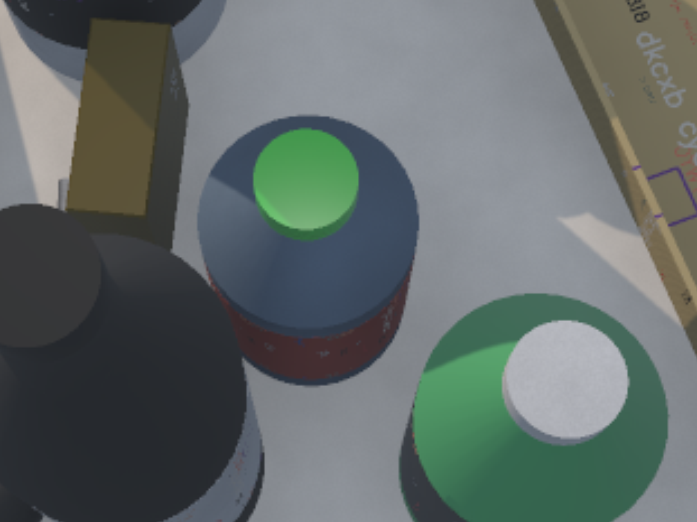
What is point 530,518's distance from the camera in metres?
0.513

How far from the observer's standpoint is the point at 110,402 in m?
0.426

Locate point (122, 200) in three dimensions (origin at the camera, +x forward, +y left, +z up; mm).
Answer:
(588, 73, 20)

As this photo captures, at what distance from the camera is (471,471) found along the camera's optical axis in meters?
0.510

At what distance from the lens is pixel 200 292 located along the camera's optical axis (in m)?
0.471

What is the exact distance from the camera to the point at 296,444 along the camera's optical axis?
0.658 meters

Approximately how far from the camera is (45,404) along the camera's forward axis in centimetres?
42.3

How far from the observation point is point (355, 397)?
662 mm

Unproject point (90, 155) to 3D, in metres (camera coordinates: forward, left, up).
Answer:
(0.591, 0.084, 0.034)

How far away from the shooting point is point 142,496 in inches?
18.15

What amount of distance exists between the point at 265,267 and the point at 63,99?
17.5 centimetres
